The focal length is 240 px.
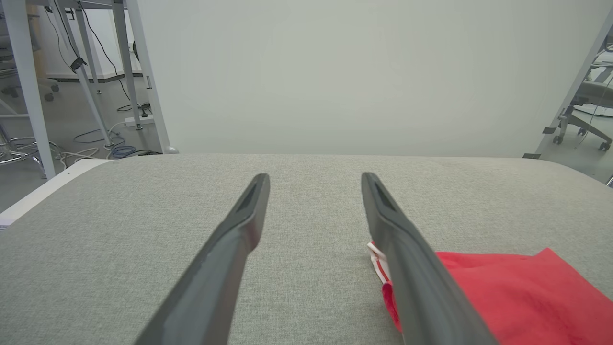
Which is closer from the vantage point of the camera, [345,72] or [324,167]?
[324,167]

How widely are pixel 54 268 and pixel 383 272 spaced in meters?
0.335

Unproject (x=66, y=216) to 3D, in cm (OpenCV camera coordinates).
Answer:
(-31.5, 6.9, 29.2)

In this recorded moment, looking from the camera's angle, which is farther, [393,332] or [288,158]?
[288,158]

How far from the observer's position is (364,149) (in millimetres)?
728

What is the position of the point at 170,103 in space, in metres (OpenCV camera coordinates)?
(-0.386, -0.171, 0.658)

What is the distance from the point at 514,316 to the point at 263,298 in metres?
0.204

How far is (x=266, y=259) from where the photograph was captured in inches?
9.69

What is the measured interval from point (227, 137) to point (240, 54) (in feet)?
0.789

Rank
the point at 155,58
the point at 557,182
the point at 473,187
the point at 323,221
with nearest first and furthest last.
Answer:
the point at 323,221, the point at 473,187, the point at 557,182, the point at 155,58

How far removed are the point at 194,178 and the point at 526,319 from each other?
0.412m

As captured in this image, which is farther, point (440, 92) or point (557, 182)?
point (440, 92)

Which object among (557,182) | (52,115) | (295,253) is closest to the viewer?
(295,253)

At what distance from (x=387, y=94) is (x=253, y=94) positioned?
36.7cm

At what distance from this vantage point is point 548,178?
0.455 metres

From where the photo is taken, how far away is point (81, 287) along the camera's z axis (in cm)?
20.8

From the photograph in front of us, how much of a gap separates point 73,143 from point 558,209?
1935 millimetres

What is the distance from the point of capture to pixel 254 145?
72.3cm

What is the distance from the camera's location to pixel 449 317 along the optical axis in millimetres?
52

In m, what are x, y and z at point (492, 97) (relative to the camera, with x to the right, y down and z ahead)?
(0.523, -0.187, 0.643)

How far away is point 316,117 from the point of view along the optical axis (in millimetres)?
676

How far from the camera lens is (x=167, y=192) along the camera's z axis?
33.8 centimetres

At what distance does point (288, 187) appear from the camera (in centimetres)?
35.8
